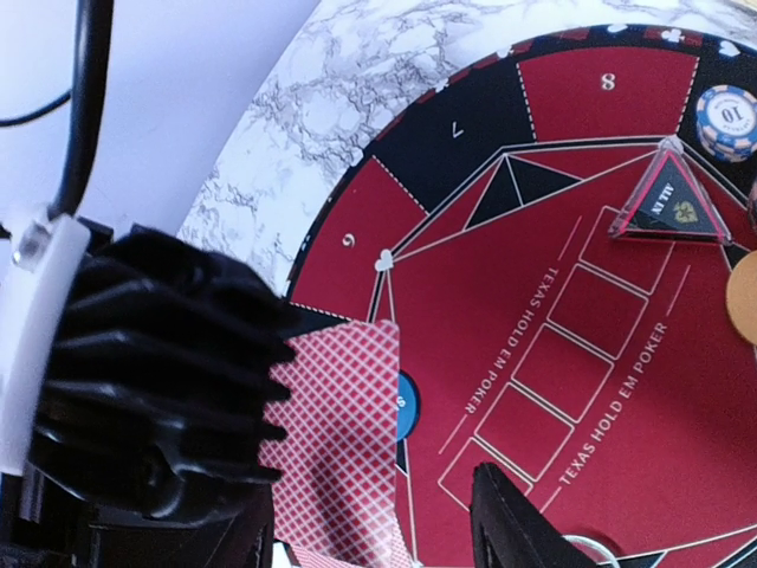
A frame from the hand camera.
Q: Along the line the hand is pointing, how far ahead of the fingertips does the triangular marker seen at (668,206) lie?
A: 0.11 metres
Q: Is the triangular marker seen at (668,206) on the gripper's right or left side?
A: right
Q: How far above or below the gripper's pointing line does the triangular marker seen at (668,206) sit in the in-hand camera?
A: 0.05 metres up
